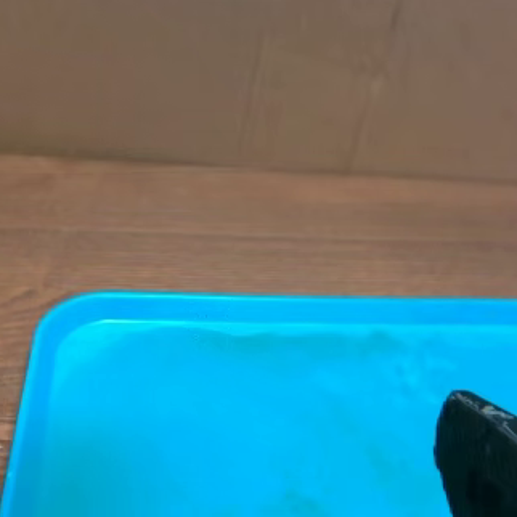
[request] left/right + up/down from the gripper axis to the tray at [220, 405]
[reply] right by 21 millimeters, down by 158 millimeters
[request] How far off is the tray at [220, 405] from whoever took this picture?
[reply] 310 millimeters
